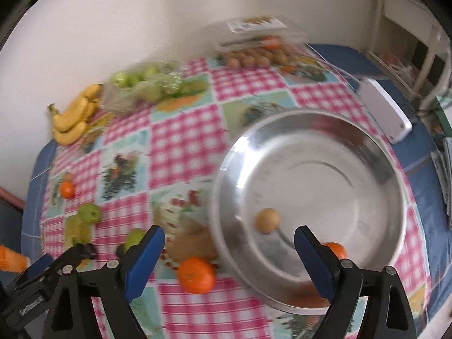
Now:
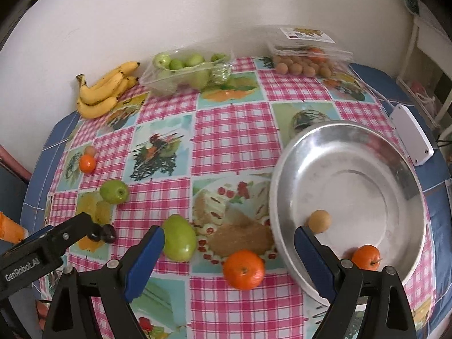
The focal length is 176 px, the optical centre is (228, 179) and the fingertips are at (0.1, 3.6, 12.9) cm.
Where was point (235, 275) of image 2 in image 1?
[184, 281]
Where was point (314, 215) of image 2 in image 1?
[261, 215]
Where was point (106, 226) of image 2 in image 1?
[87, 245]
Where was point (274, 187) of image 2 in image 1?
[213, 193]
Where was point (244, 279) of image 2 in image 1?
[192, 284]
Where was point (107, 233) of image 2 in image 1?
[88, 252]
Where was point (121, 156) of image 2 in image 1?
[93, 179]
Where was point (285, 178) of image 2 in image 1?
[228, 181]
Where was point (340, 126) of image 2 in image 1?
[291, 115]
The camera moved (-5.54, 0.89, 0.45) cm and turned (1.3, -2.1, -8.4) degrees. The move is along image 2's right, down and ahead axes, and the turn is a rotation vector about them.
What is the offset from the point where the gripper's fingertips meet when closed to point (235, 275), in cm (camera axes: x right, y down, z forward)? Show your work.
Match in image 1: (184, 281)
Lens distortion: too large to triangulate
Estimated depth ≈ 13.8 cm
Right of the camera ≈ 0.6 cm
Down from the camera ≈ 8.4 cm
Offset = (right, down, depth) - fingertips = (0.6, 8.4, 13.8) - (0.1, 3.6, 12.9) = (0.5, 4.8, 0.9) cm
Would closing now pinch that exact spot? no
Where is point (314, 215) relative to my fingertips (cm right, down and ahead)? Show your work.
Match in image 1: (261, 215)
Lens distortion: too large to triangulate
Estimated depth ≈ 16.6 cm
Right of the camera ≈ 9.1 cm
Down from the camera ≈ 3.8 cm
Offset = (right, down, depth) - fingertips = (9.1, 3.8, 16.6) - (0.1, 3.6, 12.9) = (9.0, 0.2, 3.7) cm
Would closing now pinch that exact spot? no
